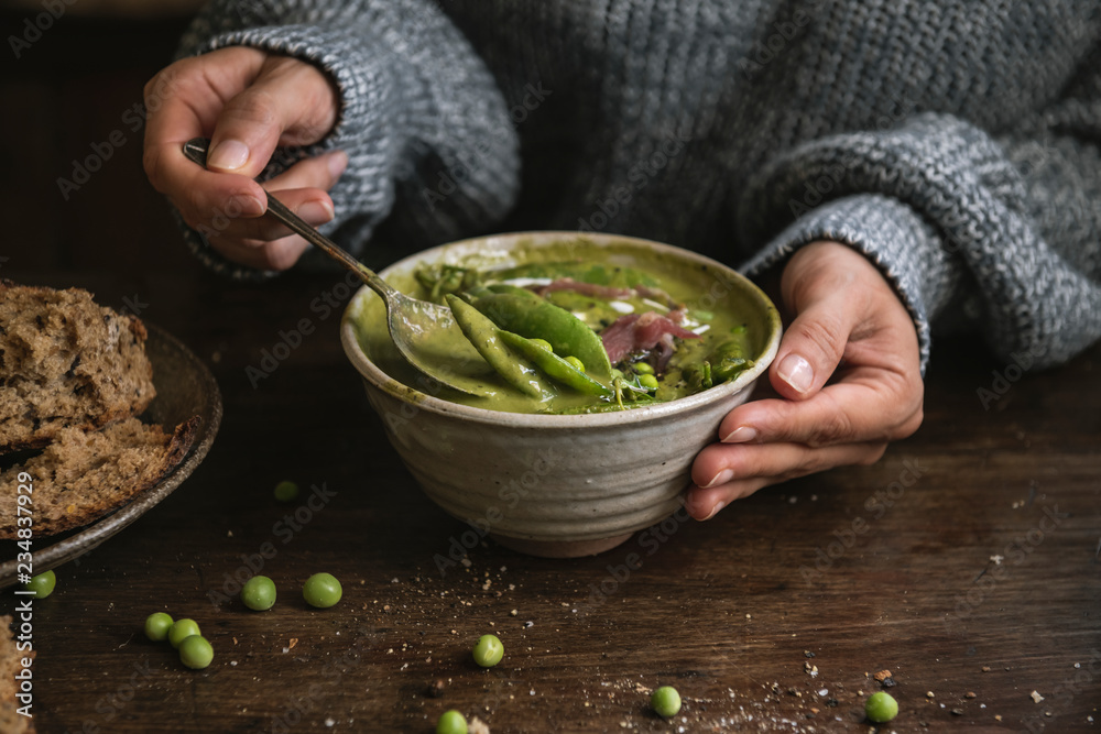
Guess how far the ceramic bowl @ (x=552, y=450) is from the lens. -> about 37.5 cm
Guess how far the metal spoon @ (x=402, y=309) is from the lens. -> about 42.9 cm
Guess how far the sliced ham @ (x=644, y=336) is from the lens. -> about 44.0 cm
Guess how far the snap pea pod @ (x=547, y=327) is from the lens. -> about 41.9 cm
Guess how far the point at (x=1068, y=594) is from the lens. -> about 42.0 cm
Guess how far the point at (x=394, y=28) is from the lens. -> about 57.9 cm
